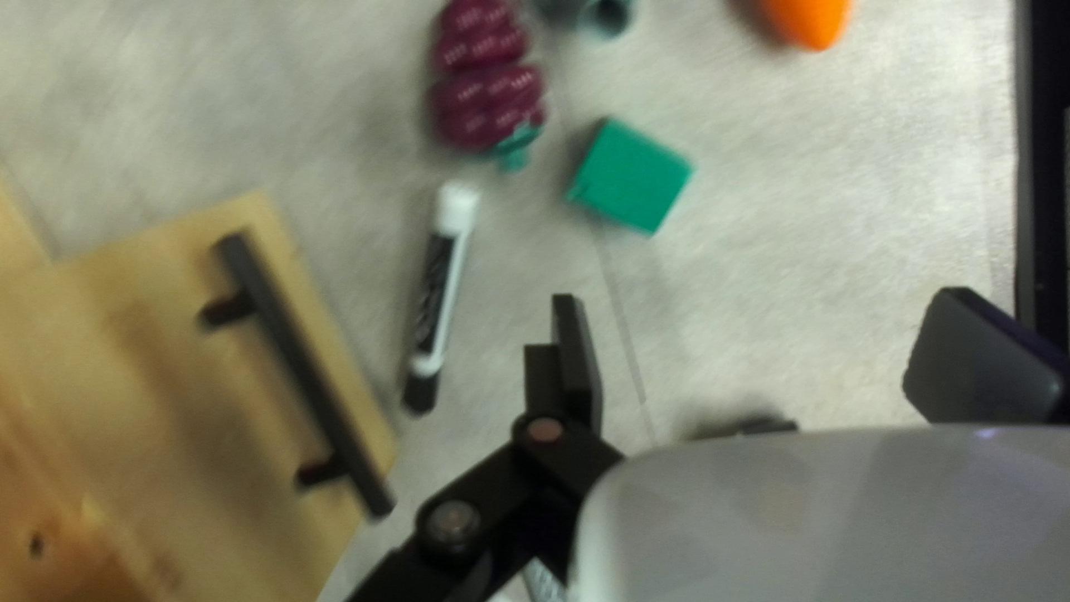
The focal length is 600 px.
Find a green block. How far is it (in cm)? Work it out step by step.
Location: (632, 175)
Edges: (584, 155), (674, 203)
Apparent span = √((674 - 584)² + (203 - 155)²) = 102 px
Actual span ≈ 4.0 cm
Distance = focal length · actual span / apparent span = 600 · 4.0 / 102 = 23.5 cm
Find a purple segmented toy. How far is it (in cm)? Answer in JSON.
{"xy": [487, 75], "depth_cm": 22.1}
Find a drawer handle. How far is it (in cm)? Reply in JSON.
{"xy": [306, 380], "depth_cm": 23.2}
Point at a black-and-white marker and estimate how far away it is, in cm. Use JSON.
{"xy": [440, 299], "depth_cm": 28.4}
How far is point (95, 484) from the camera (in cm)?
17.3
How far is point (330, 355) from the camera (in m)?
0.298
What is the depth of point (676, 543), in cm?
7.4
